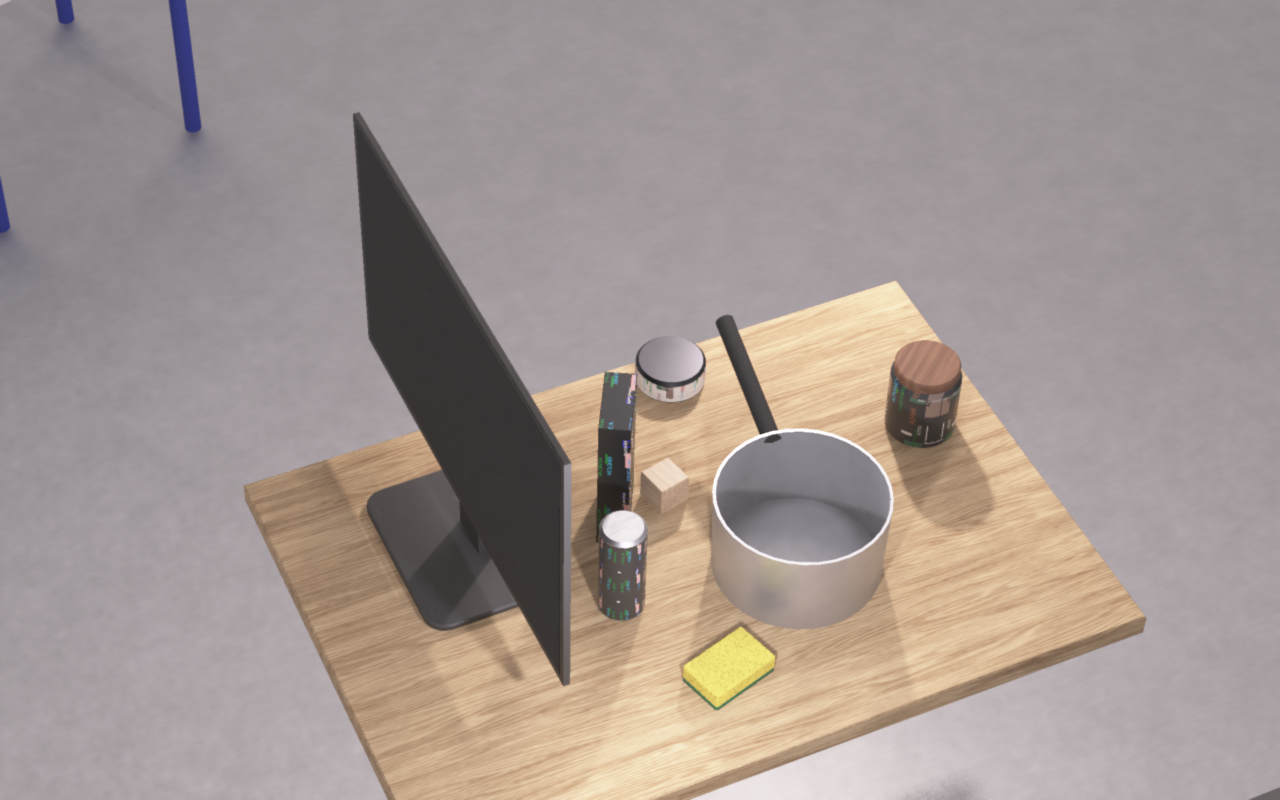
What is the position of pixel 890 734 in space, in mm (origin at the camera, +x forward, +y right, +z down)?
(3768, 346, 463)

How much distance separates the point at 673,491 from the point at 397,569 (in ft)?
1.075

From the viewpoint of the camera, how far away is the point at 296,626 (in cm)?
387.4

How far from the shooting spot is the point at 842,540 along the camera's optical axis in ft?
10.209

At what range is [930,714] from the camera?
12.443ft

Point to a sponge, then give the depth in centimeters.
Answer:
[728, 668], 295.3 centimeters

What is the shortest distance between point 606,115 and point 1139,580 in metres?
1.282

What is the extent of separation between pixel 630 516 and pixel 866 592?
0.287 metres

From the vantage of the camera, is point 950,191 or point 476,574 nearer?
point 476,574

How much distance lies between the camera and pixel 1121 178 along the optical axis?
179.96 inches

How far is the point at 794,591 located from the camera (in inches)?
117.20

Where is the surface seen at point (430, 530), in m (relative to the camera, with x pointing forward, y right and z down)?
(3.100, -0.238, 0.149)

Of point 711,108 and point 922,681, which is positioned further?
point 711,108

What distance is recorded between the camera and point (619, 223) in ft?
14.654

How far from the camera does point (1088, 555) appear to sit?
3.110 meters

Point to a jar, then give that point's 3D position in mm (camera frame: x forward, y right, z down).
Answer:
(923,394), at (3152, 328, -6)

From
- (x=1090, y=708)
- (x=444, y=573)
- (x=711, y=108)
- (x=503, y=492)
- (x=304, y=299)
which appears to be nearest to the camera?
(x=503, y=492)

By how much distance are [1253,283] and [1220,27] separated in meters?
0.657

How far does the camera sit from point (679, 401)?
3256mm
